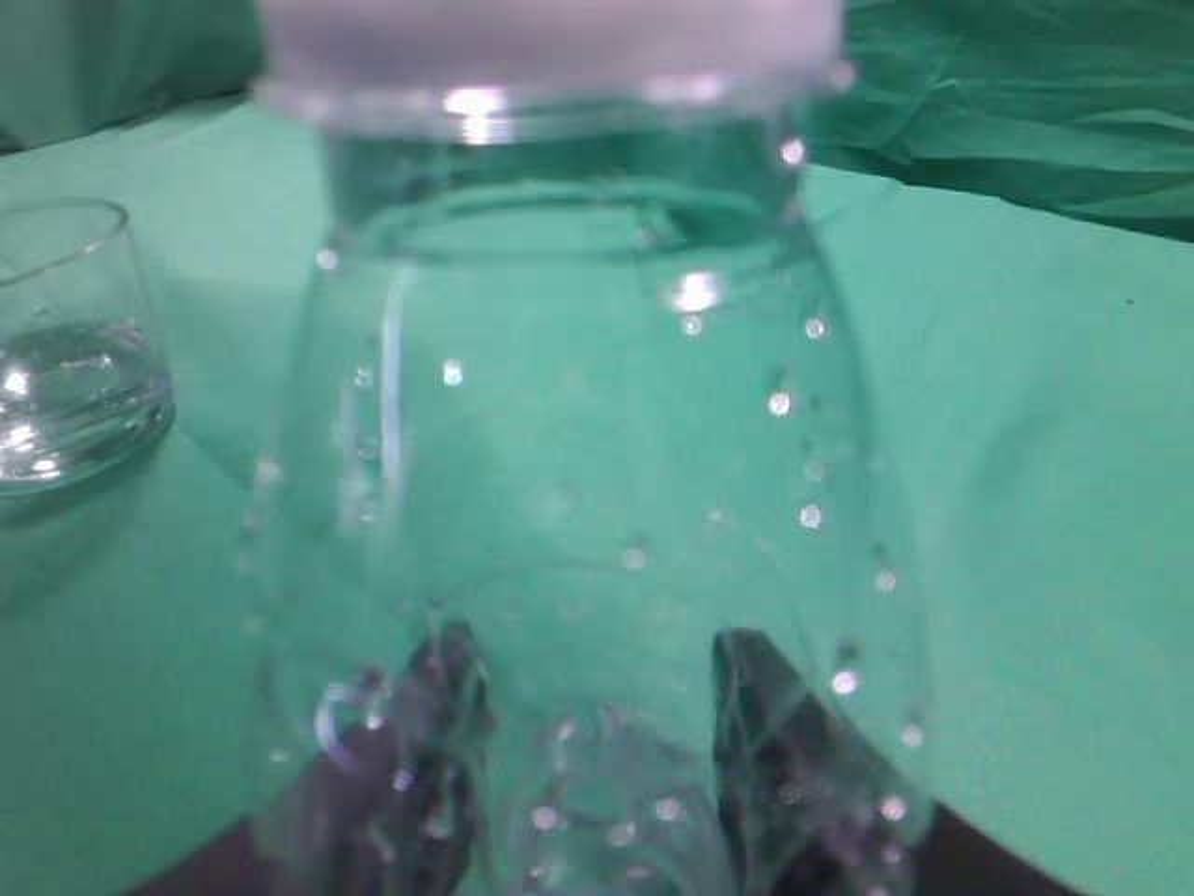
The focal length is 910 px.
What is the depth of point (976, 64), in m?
0.45
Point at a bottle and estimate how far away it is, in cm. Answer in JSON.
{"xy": [579, 493], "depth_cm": 28.5}
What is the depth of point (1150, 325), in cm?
33.5
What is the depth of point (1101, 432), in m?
0.29
